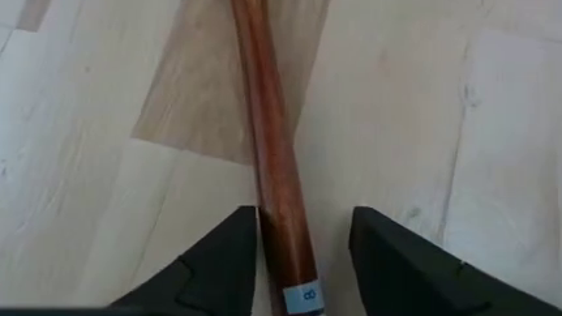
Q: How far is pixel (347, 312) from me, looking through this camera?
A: 10 cm
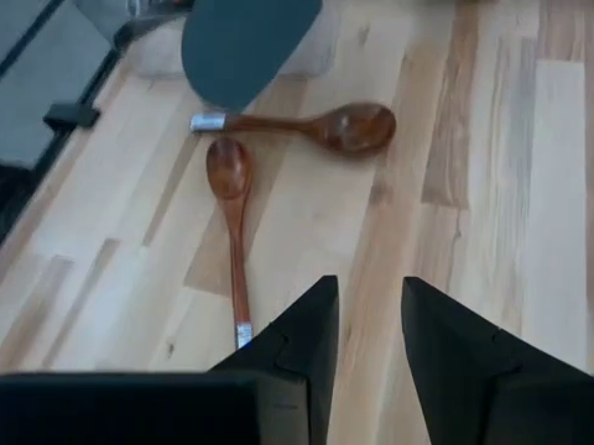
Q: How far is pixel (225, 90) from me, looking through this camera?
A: 34 cm
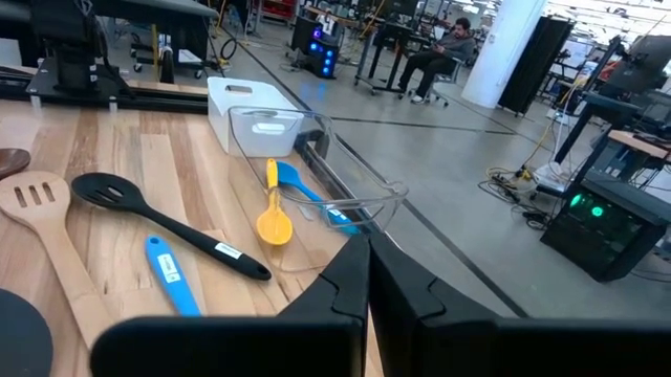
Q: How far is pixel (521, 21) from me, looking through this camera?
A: 497 cm
